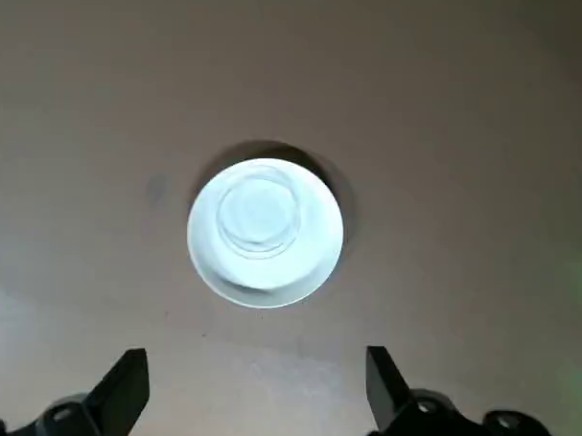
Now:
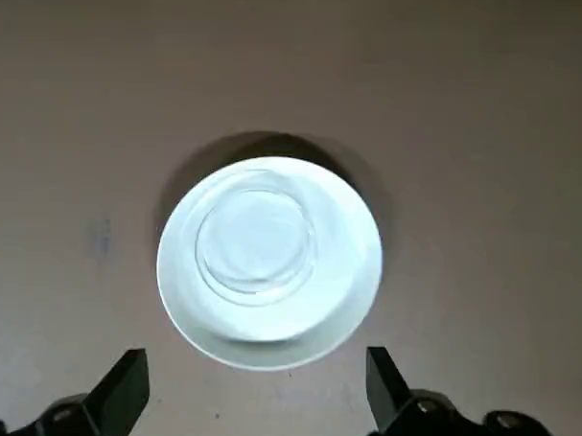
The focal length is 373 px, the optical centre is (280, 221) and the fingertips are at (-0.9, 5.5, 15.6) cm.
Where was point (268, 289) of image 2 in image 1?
[261, 250]
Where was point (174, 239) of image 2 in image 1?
[204, 203]
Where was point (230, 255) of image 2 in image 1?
[240, 221]
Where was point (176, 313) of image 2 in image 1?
[195, 255]
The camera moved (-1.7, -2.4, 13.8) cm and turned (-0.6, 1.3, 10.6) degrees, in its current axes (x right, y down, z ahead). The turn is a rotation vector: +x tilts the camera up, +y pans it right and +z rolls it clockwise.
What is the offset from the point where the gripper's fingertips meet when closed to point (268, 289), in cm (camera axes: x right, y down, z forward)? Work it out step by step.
Match in image 1: (261, 250)
Lens distortion: small
Without the rotation = (261, 250) rotated by (0.6, -1.3, -10.6) degrees = (258, 250)
Disparity in y = 250 - 289 = -39 px
Pixels from centre = 250 - 221 = 29 px
Depth = (focal length · move down - pixels from centre · move ahead) / disparity = (373 · (-2.4) - 29 · 13.8) / (-39) = (-895.2 - 400.2) / (-39) = -1295.4 / (-39) = 33.2 cm
Right of the camera = (x - centre x) · depth / focal length = (268 - 280) · 33.2 / 373 = -1.1 cm
Down from the camera = (y - centre y) · depth / focal length = (289 - 221) · 33.2 / 373 = 6.1 cm
Offset = (right, down, depth) - fingertips = (-1.1, 6.1, 33.2) - (-0.9, 5.5, 15.6) = (-0.2, 0.6, 17.6) cm
Between the fingers? no
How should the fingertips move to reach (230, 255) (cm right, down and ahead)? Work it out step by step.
Match in image 1: (240, 221)
Lens distortion: small
Without the rotation = (240, 221) rotated by (0.6, -1.3, -10.6) degrees = (232, 225)
Disparity in y = 225 - 255 = -30 px
Pixels from centre = 225 - 221 = 4 px
Depth = (focal length · move down - pixels from centre · move ahead) / disparity = (373 · (-2.4) - 4 · 13.8) / (-30) = (-895.2 - 55.2) / (-30) = -950.4 / (-30) = 31.7 cm
Right of the camera = (x - centre x) · depth / focal length = (230 - 280) · 31.7 / 373 = -4.2 cm
Down from the camera = (y - centre y) · depth / focal length = (255 - 221) · 31.7 / 373 = 2.9 cm
Offset = (right, down, depth) - fingertips = (-4.2, 2.9, 31.7) - (-0.9, 5.5, 15.6) = (-3.3, -2.6, 16.1) cm
Between the fingers? no
